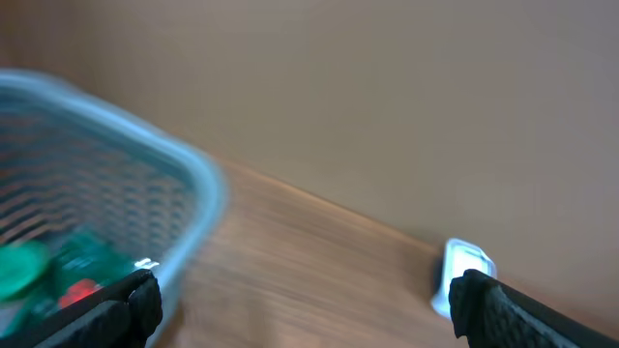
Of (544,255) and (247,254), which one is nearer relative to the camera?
(247,254)

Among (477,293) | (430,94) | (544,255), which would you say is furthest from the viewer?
(544,255)

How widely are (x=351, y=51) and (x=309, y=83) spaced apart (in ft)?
0.304

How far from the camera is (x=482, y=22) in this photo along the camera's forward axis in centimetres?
40.7

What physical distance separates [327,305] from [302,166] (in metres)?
0.281

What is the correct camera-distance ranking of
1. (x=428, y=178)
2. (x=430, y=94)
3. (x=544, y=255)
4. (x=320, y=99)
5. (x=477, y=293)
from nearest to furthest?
(x=477, y=293), (x=430, y=94), (x=320, y=99), (x=428, y=178), (x=544, y=255)

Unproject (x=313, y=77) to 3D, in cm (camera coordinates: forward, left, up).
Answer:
(52.9, -0.6, 16.3)

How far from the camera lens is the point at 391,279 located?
0.620m

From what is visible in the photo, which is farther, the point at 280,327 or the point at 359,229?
the point at 359,229

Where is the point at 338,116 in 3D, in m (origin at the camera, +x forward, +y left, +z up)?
(0.565, -0.051, 0.104)

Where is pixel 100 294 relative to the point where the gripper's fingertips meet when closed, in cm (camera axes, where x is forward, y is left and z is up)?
(-2.2, 4.9, 0.5)

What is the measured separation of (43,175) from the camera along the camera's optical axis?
1.288 ft

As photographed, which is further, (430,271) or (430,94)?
(430,271)

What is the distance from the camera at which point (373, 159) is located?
0.606 metres

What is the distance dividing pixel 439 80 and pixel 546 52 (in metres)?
0.134

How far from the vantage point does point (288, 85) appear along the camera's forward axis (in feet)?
1.814

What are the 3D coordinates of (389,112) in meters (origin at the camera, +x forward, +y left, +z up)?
(0.530, -0.133, 0.105)

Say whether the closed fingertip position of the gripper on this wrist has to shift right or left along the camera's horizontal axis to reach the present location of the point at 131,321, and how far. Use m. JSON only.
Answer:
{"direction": "left", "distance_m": 0.046}

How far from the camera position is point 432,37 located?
17.14 inches

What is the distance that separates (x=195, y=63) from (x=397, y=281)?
0.570 meters

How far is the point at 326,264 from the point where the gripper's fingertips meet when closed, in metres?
0.529

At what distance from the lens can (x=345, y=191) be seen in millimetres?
684

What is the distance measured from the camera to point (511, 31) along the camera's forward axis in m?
0.404

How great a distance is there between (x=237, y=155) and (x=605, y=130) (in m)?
0.644

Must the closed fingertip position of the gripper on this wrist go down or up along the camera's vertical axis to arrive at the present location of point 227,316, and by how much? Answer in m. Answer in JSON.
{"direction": "down", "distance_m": 0.192}

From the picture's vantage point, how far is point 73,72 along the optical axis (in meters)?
0.635

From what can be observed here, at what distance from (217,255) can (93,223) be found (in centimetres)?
19.7
